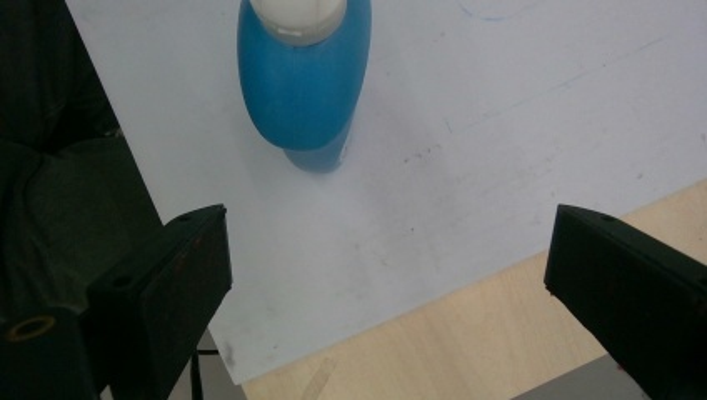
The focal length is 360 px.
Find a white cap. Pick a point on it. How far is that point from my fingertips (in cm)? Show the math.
Where the fingertips would meet: pixel (381, 220), depth ≈ 11.2 cm
White cap: pixel (299, 17), depth ≈ 11.7 cm
Forward = object depth - fingertip depth = 11.7 - 11.2 = 0.5 cm
Right of the fingertips ≈ -2.6 cm
Down from the fingertips ≈ -6.6 cm
Total distance = sqrt(forward^2 + right^2 + down^2) = sqrt(0.5^2 + (-2.6)^2 + (-6.6)^2) = 7.1 cm
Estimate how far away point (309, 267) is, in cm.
30.3
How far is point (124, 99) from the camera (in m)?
0.300
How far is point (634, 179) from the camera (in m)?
0.311
